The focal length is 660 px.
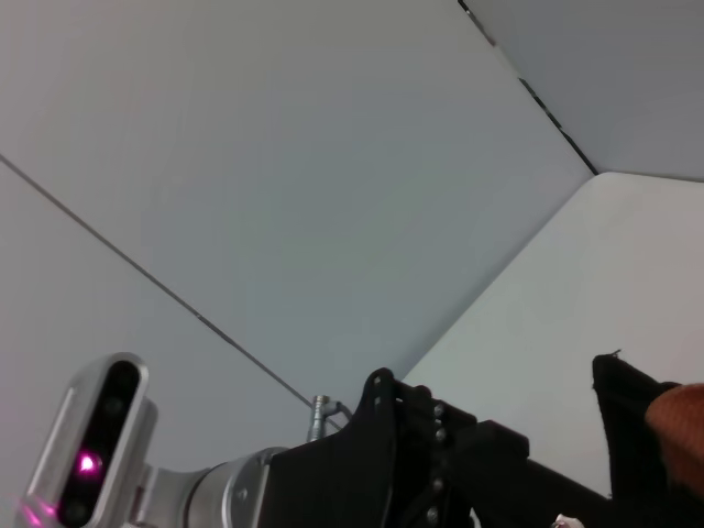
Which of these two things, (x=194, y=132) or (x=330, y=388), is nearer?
(x=194, y=132)

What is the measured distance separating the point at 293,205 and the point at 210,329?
0.150 metres

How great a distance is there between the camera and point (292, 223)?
0.681 metres

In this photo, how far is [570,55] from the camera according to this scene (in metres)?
0.633

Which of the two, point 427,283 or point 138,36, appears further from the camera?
point 427,283

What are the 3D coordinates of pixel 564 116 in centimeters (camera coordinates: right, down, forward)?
(22.7, -16.6, 74.1)

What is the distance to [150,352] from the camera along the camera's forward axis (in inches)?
25.57

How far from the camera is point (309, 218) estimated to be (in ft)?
2.255

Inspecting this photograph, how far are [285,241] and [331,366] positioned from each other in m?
0.150

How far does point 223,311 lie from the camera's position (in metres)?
0.671

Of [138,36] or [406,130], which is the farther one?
[406,130]

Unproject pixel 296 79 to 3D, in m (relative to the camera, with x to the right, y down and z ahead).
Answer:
(-0.062, -0.182, 0.654)

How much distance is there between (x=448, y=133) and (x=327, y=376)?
0.297m

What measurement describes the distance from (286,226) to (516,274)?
0.833 ft

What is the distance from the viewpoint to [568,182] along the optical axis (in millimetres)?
798

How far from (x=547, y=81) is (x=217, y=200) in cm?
36.7

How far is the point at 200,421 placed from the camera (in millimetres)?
681

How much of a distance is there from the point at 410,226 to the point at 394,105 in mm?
131

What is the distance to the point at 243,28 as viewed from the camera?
2.053 feet

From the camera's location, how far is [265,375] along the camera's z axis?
0.700 metres

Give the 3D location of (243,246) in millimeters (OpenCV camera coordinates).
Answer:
(-116, -19, 667)
